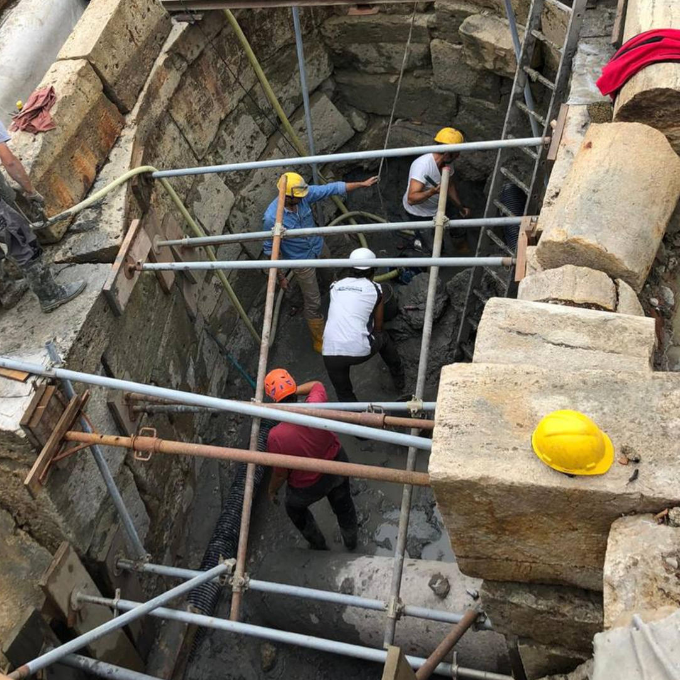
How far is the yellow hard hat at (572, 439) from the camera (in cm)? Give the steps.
Edge pixels: (531, 446), (613, 446)
True size ≈ 23.8 cm
Size in the image = 613 - 531 = 82 px
Focal length ≈ 780 px
Distance = focal length · true size / size in the image = 780 · 23.8 / 82 = 226.4 cm
